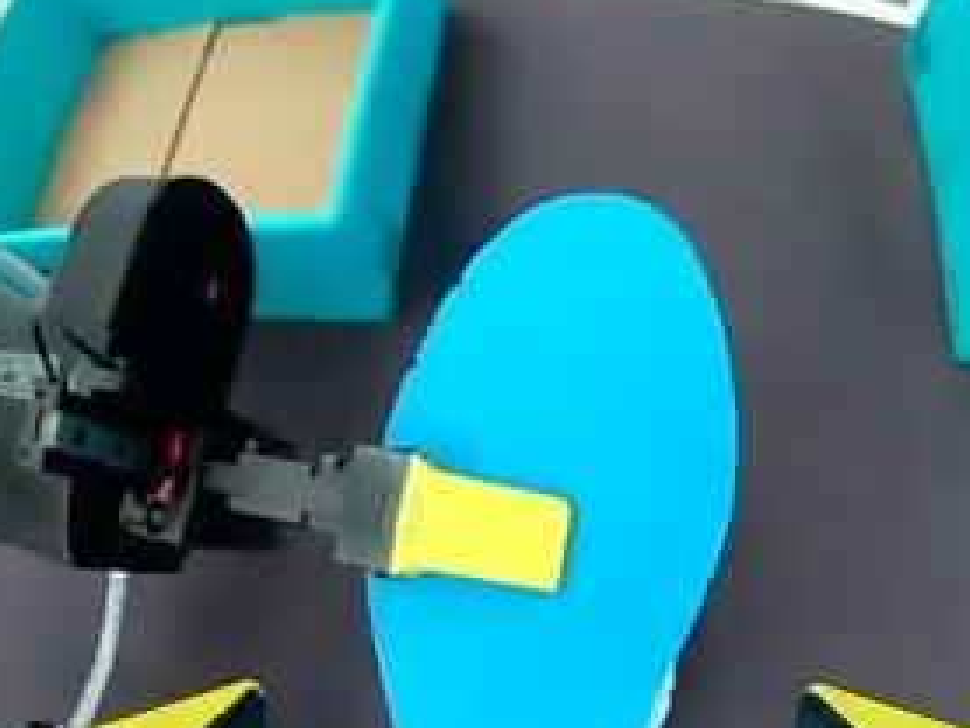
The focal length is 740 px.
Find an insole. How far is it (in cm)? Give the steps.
Location: (572, 372)
Edges: (370, 596), (687, 633)
Size in pixels = √((687 − 370)² + (633 − 596)²) = 319 px
Real size ≈ 7.7 cm
Distance = focal length × real size ÷ size in pixels = 740 × 7.7 ÷ 319 = 17.9 cm
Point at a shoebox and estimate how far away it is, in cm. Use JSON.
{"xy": [246, 50], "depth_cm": 55.1}
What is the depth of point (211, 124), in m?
0.536
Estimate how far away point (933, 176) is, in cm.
50.3
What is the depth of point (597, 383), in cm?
18.4
